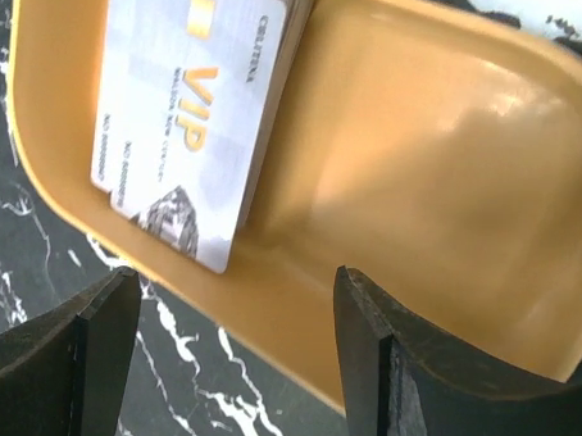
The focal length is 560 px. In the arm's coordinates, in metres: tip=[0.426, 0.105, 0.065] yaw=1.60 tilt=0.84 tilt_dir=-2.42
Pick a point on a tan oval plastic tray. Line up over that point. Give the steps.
Tan oval plastic tray: pixel (455, 173)
Going straight down, the gripper lands at: (316, 238)
Gap right in the image ≈ 0.044 m
Gap up in the image ≈ 0.026 m
Image right, in the arm's axes = (cos(yaw), sin(yaw)) = (cos(1.60), sin(1.60)) = (-0.029, 1.000)
Image up, in the arm's axes = (-sin(yaw), cos(yaw)) = (-1.000, -0.029)
Move = gap right * image right + gap up * image up = 0.044 * (-0.029, 1.000) + 0.026 * (-1.000, -0.029) = (-0.027, 0.043) m
Goal = tip + move = (0.426, 0.105) + (-0.027, 0.043) = (0.399, 0.148) m
Length of the move = sqrt((-0.027)^2 + 0.043^2) = 0.051 m
Lined up to begin with (within 0.02 m)? 0.051 >= 0.02, so no
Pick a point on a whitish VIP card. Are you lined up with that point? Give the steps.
Whitish VIP card: pixel (210, 26)
Going straight down, the gripper lands at: (316, 238)
Gap right in the image ≈ -0.021 m
Gap up in the image ≈ 0.066 m
Image right, in the arm's axes = (cos(yaw), sin(yaw)) = (cos(1.60), sin(1.60)) = (-0.029, 1.000)
Image up, in the arm's axes = (-sin(yaw), cos(yaw)) = (-1.000, -0.029)
Move = gap right * image right + gap up * image up = -0.021 * (-0.029, 1.000) + 0.066 * (-1.000, -0.029) = (-0.065, -0.023) m
Goal = tip + move = (0.426, 0.105) + (-0.065, -0.023) = (0.361, 0.082) m
Length of the move = sqrt((-0.065)^2 + (-0.023)^2) = 0.069 m
Lined up (within 0.02 m)? 0.069 >= 0.02, so no
